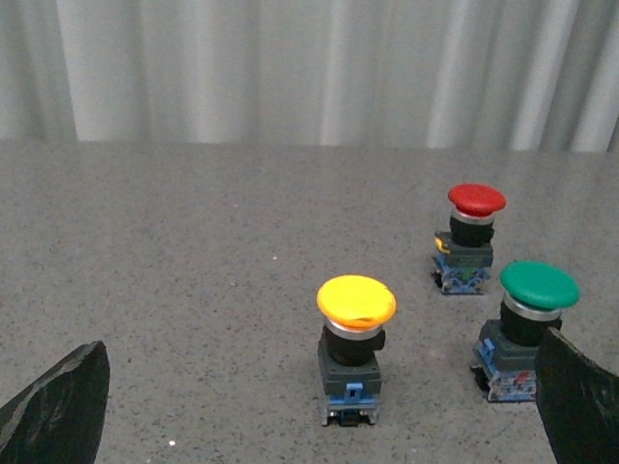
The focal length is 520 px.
What's the left-right separation from the fingertips to the yellow button at (356,302) (centimetres)?
Answer: 3.4 cm to the right
How much does the wrist need to advance for the fingertips to be even with the yellow button at (356,302) (centimetres)?
Answer: 12.5 cm
